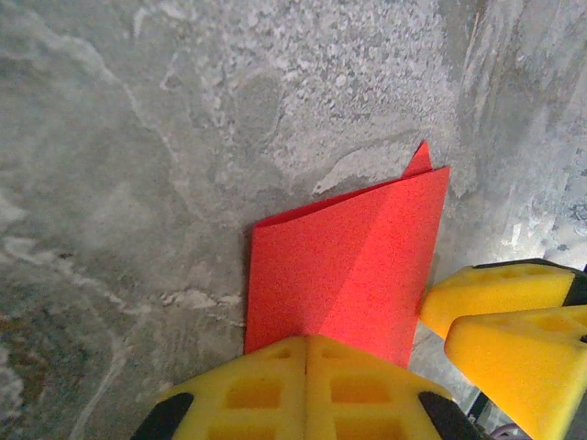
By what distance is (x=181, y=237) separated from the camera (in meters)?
0.06

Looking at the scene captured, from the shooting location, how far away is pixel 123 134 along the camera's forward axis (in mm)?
47

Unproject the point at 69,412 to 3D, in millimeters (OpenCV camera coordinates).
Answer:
(-34, 28, 53)

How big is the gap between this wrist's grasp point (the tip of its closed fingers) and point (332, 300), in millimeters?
16

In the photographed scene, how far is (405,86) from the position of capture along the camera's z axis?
0.317 feet

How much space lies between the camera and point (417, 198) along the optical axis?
0.12 m

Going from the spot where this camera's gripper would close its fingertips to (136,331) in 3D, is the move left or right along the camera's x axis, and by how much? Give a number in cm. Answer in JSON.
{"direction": "left", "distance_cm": 2.7}

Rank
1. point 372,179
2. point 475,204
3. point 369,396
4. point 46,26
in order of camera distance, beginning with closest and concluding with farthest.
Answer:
point 46,26 → point 369,396 → point 372,179 → point 475,204

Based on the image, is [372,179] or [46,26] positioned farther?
[372,179]

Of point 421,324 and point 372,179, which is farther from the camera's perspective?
point 421,324

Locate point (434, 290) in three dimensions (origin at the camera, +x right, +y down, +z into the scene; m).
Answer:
(0.058, 0.029, 0.152)

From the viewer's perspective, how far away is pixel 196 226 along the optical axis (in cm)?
6.0

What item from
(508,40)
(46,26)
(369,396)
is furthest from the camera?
(508,40)

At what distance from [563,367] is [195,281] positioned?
0.342ft

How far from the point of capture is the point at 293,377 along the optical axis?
0.07 m

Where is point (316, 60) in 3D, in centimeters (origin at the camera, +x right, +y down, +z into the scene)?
(0.4, -3.1, 7.0)

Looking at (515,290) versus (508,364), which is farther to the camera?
(515,290)

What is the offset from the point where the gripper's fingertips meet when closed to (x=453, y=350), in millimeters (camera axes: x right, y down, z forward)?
(52, 10, 30)

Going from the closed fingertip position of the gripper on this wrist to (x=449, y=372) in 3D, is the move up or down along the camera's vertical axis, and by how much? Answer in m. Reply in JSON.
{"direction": "down", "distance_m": 0.069}

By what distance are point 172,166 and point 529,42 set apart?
0.611 feet

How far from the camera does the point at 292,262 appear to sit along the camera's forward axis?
80 mm

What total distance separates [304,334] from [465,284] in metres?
0.09

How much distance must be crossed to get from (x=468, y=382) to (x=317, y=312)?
0.939 ft

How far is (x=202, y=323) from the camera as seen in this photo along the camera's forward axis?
0.07 metres

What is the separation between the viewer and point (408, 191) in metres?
0.11

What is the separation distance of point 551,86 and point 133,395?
0.911ft

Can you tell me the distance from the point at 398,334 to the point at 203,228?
111 mm
